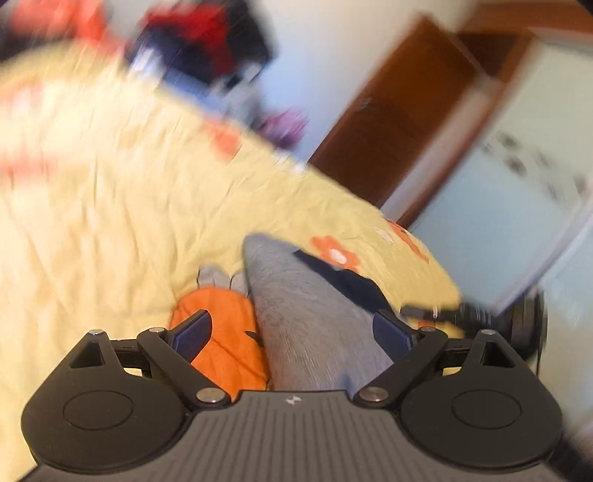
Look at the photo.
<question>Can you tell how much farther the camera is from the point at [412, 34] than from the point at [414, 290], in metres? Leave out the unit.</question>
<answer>1.24</answer>
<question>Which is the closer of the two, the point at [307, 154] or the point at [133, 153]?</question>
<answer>point at [133, 153]</answer>
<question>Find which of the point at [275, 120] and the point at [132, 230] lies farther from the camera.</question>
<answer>point at [275, 120]</answer>
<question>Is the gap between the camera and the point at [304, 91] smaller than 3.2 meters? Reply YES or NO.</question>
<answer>YES.</answer>
